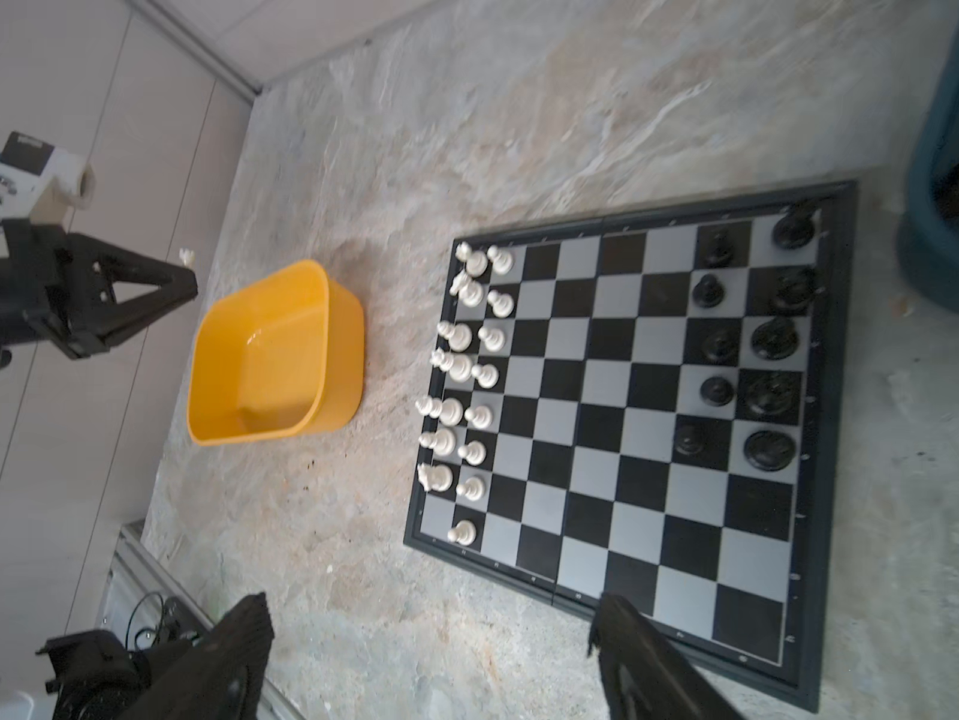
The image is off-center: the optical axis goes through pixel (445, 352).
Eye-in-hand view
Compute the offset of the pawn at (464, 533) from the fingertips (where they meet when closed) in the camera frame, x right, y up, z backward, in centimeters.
2.7, -4.9, -20.2
